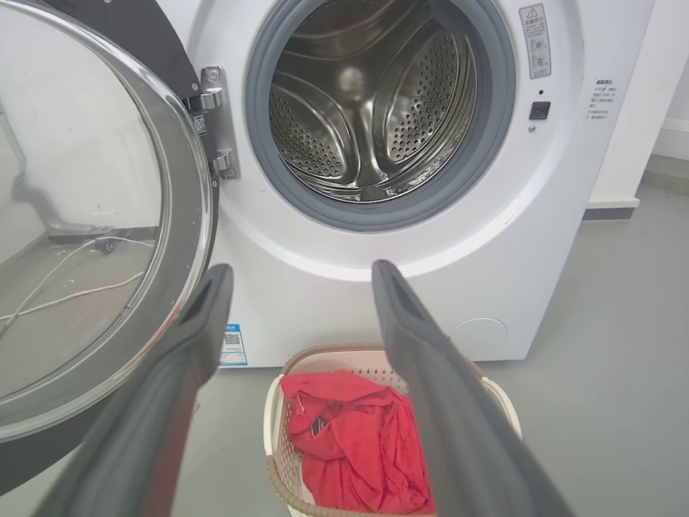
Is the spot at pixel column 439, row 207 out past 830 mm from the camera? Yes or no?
no

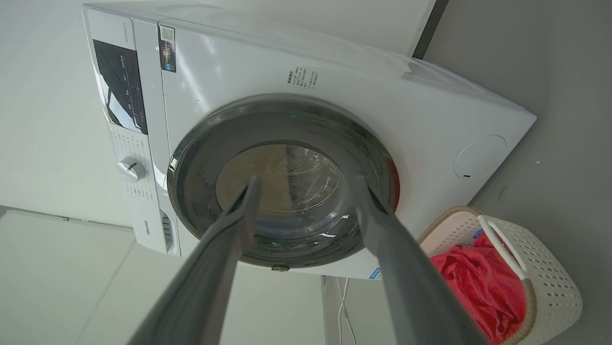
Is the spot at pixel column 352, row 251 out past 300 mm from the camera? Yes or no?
yes

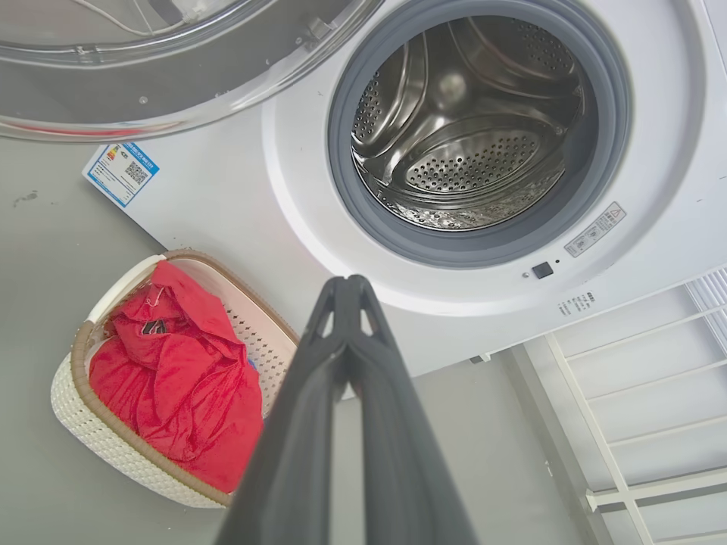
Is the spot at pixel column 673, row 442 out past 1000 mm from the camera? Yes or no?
yes

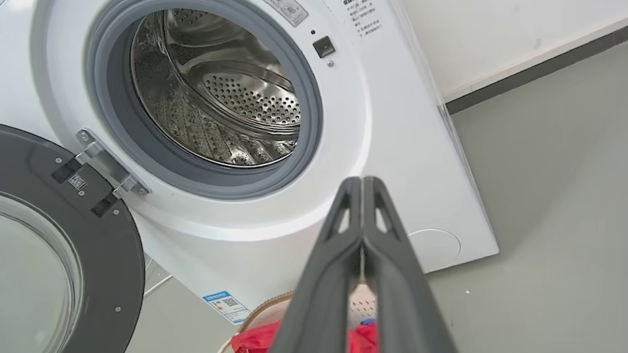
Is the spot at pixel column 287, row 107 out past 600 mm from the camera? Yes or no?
yes

